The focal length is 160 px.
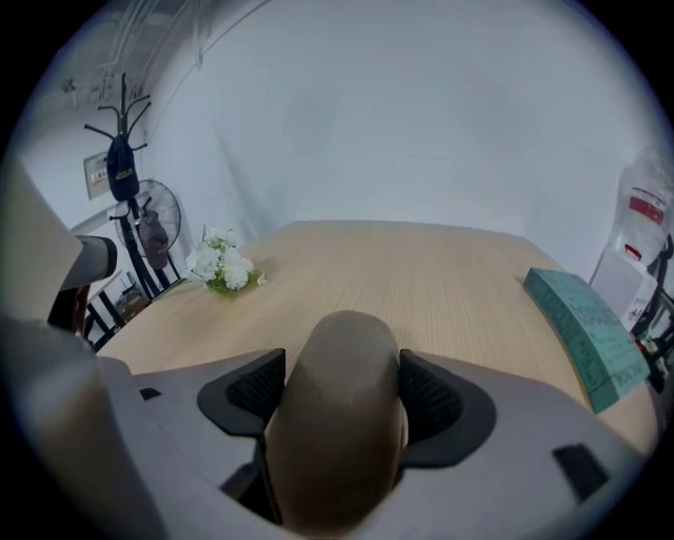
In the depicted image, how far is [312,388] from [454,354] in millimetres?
166

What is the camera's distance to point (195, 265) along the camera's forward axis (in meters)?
0.22

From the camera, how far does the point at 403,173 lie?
53.2 cm

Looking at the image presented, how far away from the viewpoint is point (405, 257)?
1.144 ft

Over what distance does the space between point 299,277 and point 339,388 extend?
0.26 m

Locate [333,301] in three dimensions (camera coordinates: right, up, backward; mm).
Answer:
(-11, -48, -246)

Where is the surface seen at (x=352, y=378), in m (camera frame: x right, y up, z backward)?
(0.006, -0.054, -0.072)

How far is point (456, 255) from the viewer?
34.2 cm

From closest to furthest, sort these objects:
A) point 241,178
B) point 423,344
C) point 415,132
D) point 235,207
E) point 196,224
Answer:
point 423,344, point 415,132, point 241,178, point 235,207, point 196,224

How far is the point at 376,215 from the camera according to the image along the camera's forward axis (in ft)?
2.15

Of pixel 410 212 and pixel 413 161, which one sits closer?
pixel 413 161

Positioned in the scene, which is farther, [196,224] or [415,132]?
[196,224]

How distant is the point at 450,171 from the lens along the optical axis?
46.4 centimetres

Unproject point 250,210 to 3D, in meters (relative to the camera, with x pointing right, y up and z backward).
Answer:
(-0.562, 0.371, -0.884)

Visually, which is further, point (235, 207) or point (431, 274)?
point (235, 207)

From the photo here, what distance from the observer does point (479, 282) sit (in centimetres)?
24.8

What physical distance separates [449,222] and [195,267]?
78.2 cm

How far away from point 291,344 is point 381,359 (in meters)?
0.13

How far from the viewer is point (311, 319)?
216 mm

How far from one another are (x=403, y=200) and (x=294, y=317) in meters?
0.59

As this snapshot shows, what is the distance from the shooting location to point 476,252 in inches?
13.71

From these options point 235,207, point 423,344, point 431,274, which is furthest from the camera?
point 235,207

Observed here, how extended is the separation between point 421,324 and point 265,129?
979mm
